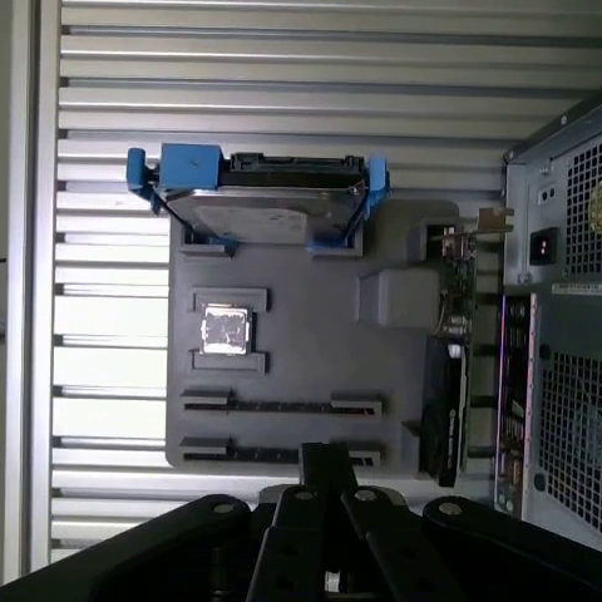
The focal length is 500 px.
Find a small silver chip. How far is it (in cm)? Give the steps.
Pixel: (226, 325)
Opposite edges: (201, 329), (250, 329)
Size in the image = 250 - 201 = 49 px
Real size ≈ 3.5 cm
Depth = focal length × real size / size in the image = 500 × 3.5 / 49 = 35.7 cm
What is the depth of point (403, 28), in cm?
37.4
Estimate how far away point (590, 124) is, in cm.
27.7
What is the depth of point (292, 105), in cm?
37.6
